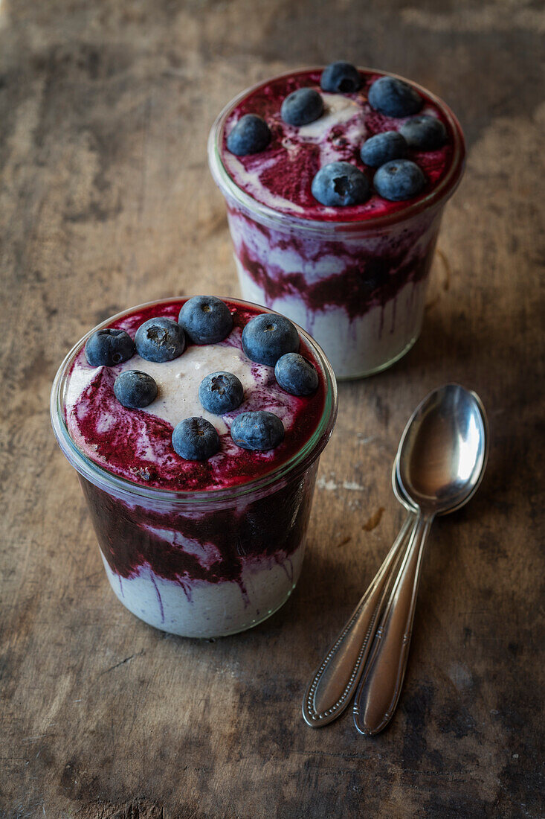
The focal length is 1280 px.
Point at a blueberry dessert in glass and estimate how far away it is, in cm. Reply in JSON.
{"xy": [198, 456], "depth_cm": 36.7}
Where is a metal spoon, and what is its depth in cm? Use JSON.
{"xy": [432, 492], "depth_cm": 45.4}
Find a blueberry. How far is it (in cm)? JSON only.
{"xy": [340, 185], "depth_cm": 45.0}
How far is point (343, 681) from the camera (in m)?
0.41
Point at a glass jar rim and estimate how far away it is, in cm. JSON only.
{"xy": [189, 496], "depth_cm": 36.0}
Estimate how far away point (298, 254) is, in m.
0.46
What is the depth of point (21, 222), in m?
0.56
